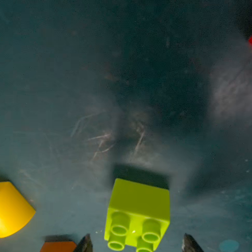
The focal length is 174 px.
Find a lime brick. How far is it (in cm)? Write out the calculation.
Position in the image: (138, 210)
Edge pixels: (131, 246), (146, 185)
Size in the image = √((146 - 131)² + (246 - 185)²) = 63 px
Physical size ≈ 3.3 cm
Distance from the camera = focal length · physical size / size in the image = 174 · 3.3 / 63 = 9.1 cm
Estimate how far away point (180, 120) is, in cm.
7.3
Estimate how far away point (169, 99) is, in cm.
6.9
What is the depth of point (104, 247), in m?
0.150
